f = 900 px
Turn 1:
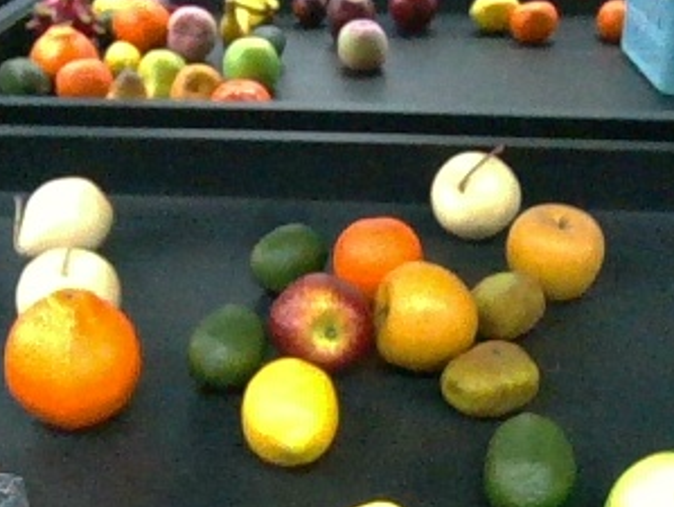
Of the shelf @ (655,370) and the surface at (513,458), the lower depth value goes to the surface at (513,458).
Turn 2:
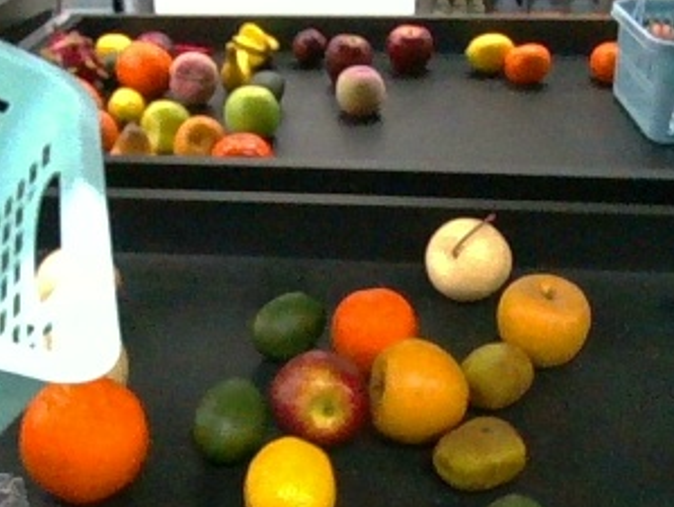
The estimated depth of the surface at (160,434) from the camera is 75.7 centimeters.
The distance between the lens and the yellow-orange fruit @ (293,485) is 63.8 centimeters.
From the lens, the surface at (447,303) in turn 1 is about 71.6 centimeters away.
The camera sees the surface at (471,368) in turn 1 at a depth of 67.8 centimeters.
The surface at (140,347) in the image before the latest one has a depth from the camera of 75.0 centimeters.
